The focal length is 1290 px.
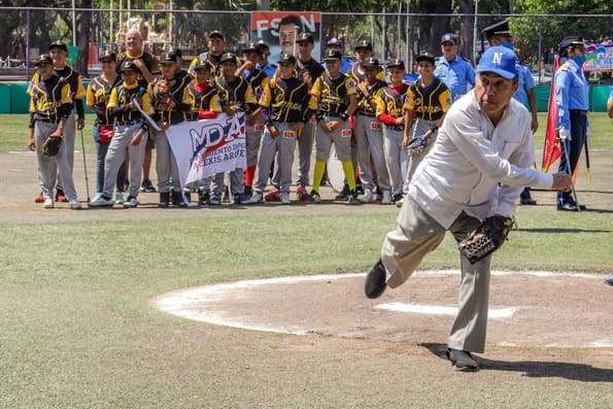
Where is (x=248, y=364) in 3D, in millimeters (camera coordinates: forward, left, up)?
(7749, 346, -956)

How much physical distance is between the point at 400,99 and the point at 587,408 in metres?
10.5

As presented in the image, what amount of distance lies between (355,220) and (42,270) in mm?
5013

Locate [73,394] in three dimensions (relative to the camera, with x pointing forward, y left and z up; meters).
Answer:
(6.95, 1.25, -1.02)

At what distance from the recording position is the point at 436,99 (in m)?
16.3

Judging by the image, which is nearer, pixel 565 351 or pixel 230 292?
pixel 565 351

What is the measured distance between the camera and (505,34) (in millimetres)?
13682

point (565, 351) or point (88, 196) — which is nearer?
point (565, 351)

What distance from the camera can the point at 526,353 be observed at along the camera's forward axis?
8254 millimetres

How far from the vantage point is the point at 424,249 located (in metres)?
8.19

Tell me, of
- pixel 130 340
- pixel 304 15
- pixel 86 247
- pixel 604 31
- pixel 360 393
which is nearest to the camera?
pixel 360 393

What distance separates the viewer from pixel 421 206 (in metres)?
8.02

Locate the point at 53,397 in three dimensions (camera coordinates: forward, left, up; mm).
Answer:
(6868, 1351, -1027)

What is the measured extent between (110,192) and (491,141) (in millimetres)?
9531

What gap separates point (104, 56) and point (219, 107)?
172 cm

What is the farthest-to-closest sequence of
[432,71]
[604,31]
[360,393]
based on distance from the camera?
1. [604,31]
2. [432,71]
3. [360,393]

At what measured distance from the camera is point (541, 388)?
7231 mm

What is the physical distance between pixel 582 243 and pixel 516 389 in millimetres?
6717

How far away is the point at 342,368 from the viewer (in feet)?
25.2

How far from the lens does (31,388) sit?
23.1 ft

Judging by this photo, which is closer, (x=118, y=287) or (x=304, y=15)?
(x=118, y=287)

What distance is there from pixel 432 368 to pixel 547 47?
34422 mm

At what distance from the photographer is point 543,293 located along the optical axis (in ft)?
34.2
